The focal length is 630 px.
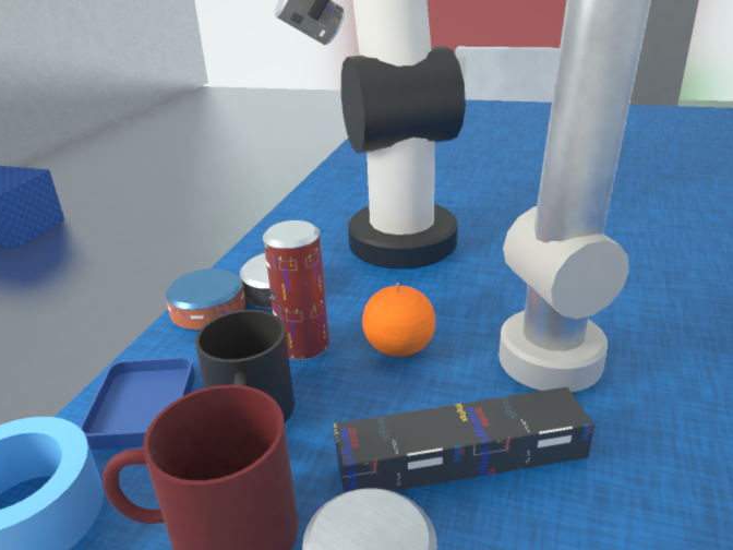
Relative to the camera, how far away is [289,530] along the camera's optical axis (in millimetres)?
434

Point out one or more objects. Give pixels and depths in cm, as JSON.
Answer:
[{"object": "tray", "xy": [134, 399], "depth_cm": 58.3}, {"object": "can", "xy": [308, 24], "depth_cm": 112.8}, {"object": "mug", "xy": [209, 451], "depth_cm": 46.8}]

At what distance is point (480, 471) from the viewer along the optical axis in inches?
19.28

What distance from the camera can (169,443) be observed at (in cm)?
43.5

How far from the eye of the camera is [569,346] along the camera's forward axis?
1.864 ft

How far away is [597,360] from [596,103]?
0.227 metres

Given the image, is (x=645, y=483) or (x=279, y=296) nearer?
(x=645, y=483)

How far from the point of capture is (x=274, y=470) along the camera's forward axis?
39.7 cm

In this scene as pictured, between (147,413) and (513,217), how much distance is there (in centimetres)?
56.1

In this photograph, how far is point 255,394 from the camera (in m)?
0.440

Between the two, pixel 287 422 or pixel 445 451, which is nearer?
pixel 445 451

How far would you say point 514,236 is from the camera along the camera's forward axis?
1.843 feet

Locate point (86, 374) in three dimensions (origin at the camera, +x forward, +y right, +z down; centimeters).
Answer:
(200.9, -90.3, 32.2)

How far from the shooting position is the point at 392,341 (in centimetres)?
59.4

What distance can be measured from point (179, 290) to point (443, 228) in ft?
1.083

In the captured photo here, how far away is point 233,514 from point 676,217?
2.419ft

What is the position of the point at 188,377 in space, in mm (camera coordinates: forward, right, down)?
(589, -168, 96)
